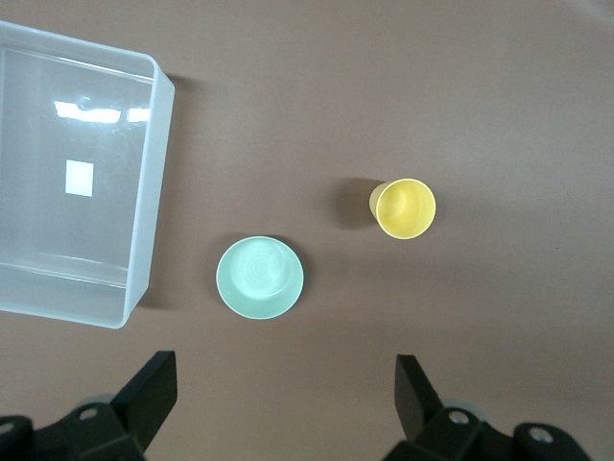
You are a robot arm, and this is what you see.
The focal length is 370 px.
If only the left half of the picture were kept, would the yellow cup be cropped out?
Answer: yes
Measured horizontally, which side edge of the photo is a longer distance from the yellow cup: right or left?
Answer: left
